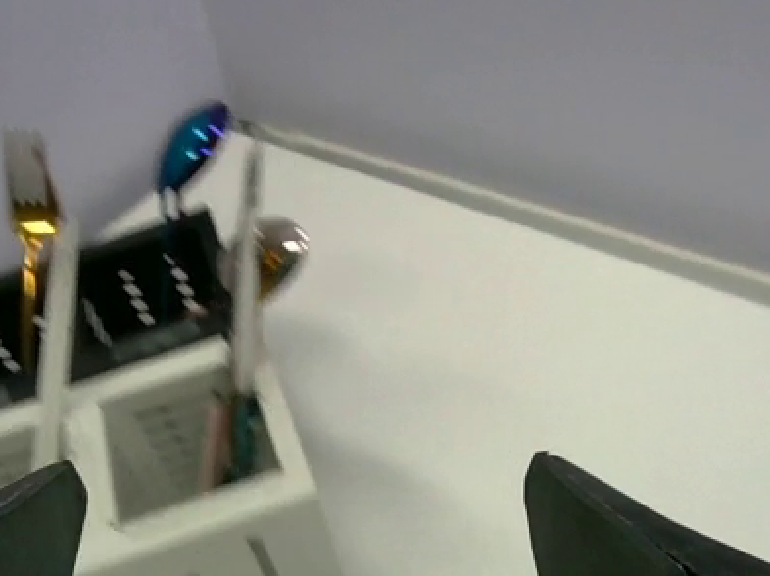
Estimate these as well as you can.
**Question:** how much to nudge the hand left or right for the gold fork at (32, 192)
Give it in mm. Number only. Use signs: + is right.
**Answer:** -157

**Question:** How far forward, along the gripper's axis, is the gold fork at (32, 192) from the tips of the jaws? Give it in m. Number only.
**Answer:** 0.272

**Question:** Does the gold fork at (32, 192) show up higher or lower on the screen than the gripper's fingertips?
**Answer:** higher

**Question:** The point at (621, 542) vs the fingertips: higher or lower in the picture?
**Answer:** lower

